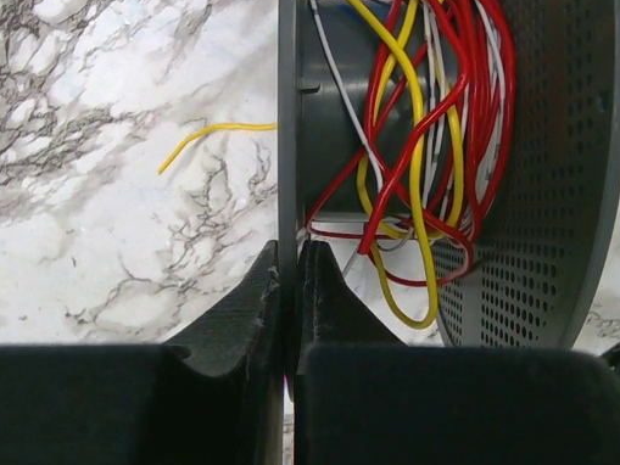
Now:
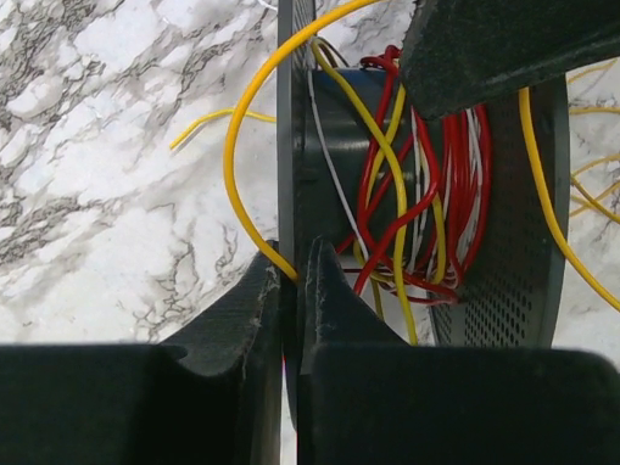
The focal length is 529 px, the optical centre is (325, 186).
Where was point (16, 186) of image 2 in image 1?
[49, 96]
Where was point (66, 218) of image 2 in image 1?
[100, 130]
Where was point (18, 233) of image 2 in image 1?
[55, 143]
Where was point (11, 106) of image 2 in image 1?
[38, 10]
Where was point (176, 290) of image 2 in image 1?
[209, 206]
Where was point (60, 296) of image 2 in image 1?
[99, 206]
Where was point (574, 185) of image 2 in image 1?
out of view
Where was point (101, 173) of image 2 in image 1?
[132, 84]
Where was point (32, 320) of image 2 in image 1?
[74, 228]
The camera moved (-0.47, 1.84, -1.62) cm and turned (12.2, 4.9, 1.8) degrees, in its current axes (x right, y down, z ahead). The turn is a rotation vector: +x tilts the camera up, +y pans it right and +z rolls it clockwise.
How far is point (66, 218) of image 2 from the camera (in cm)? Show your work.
Match in image 1: (100, 130)
Lens distortion: small
Corrected for the turn = (100, 130) rotated by (-12.2, -4.9, -1.8) degrees = (44, 251)
Shift in y = 251 - 218 = 33 px
Pixels from centre = 251 - 186 = 65 px
Depth = (focal length * move down - pixels from centre * move ahead) / shift = (529 * 1.84 - 65 * (-1.62)) / 33 = (973.36 - (-105.3)) / 33 = 1078.66 / 33 = 32.7 cm
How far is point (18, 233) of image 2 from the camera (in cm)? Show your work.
Match in image 1: (55, 143)
Lens distortion: small
Corrected for the turn = (55, 143) rotated by (-12.2, -4.9, -1.8) degrees = (-7, 267)
Shift in y = 267 - 233 = 34 px
Pixels from centre = 267 - 186 = 81 px
Depth = (focal length * move down - pixels from centre * move ahead) / shift = (529 * 1.84 - 81 * (-1.62)) / 34 = (973.36 - (-131.22)) / 34 = 1104.58 / 34 = 32.5 cm
